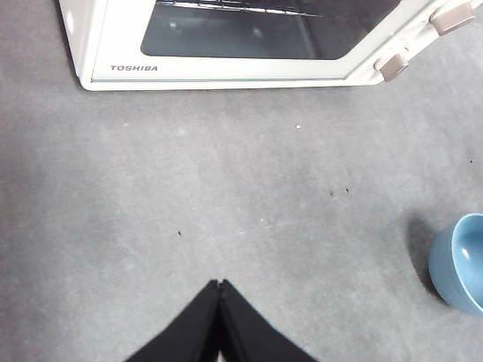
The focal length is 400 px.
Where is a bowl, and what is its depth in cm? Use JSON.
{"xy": [468, 265], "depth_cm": 49.1}
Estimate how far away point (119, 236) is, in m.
0.347
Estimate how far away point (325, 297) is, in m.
0.413
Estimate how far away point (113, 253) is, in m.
0.340
